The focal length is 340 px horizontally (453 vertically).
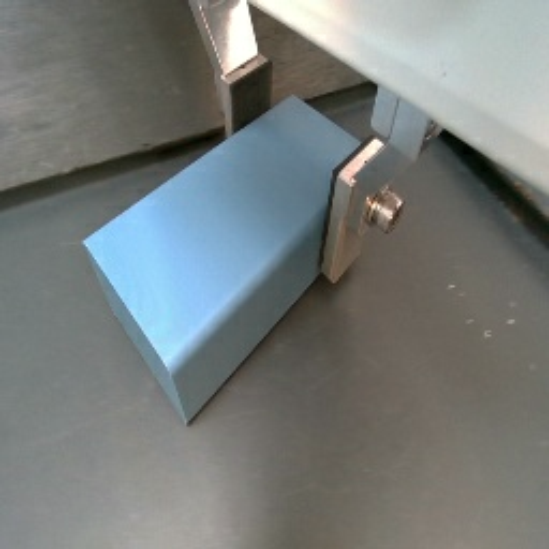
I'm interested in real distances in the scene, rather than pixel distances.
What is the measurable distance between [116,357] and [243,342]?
0.047 meters

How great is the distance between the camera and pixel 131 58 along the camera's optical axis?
0.536 feet

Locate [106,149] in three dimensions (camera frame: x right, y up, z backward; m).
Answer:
(-0.080, 0.047, -0.164)

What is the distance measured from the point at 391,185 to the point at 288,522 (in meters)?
0.131

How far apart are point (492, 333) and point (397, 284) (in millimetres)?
38

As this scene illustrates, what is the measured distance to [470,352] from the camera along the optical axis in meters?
0.127

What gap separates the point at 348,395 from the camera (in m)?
0.118

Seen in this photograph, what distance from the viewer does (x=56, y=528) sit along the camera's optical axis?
9.6 centimetres

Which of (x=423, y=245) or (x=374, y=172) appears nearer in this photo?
(x=374, y=172)

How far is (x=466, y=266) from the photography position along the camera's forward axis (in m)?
0.148

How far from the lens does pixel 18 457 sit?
10.5 centimetres

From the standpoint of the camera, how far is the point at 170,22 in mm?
167

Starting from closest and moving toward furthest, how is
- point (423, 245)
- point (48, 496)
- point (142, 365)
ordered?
point (48, 496) → point (142, 365) → point (423, 245)

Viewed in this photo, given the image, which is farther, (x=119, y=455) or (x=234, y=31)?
(x=234, y=31)

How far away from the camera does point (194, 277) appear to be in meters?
0.106

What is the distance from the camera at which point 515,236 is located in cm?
15.8

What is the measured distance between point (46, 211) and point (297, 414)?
0.137m

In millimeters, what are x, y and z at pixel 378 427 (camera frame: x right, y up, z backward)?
(37, -38, -113)

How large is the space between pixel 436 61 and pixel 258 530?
3.89 inches

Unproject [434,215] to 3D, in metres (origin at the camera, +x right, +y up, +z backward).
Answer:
(0.081, 0.023, -0.163)

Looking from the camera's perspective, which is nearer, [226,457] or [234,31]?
[226,457]

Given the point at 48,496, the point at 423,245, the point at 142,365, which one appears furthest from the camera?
the point at 423,245
